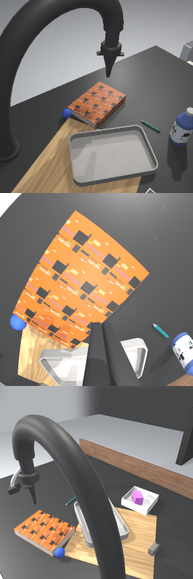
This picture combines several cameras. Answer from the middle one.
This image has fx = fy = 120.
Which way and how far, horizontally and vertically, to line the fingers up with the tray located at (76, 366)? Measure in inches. left: 1.7 in and down: 10.8 in
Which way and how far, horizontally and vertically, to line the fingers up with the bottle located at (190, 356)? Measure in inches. right: 10.0 in and down: 6.9 in
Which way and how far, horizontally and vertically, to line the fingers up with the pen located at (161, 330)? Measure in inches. right: 7.0 in and down: 5.3 in
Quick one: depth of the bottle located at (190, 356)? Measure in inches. 8.0 in
